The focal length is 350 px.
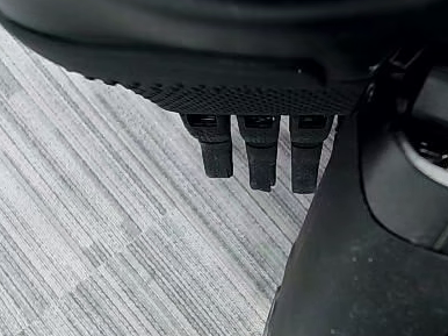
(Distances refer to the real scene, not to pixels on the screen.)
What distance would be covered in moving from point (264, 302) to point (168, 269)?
6.67 inches

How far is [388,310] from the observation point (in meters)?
0.07

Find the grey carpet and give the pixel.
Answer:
(43,229)

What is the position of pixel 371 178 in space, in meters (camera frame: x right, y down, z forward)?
(0.026, 0.002, 0.059)

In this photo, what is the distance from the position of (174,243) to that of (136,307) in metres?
0.12

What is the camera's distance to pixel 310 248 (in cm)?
8.0

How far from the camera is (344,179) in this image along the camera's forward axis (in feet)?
0.21

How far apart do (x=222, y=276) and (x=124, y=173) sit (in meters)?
0.25

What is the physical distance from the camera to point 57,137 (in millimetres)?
688

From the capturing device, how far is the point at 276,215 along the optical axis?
610mm

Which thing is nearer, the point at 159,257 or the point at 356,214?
the point at 356,214

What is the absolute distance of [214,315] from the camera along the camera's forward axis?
0.59m

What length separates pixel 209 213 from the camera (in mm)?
627

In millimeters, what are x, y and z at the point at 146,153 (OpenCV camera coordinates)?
(-132, -24, 662)

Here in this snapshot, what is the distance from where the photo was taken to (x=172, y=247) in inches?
24.57

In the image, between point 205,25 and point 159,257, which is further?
point 159,257

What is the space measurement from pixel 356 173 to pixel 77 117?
2.277 ft
